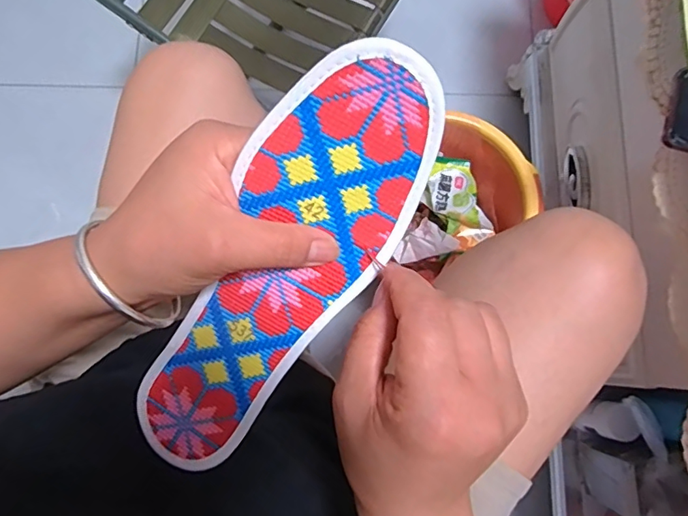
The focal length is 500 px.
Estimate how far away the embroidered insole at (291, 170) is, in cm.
25.1
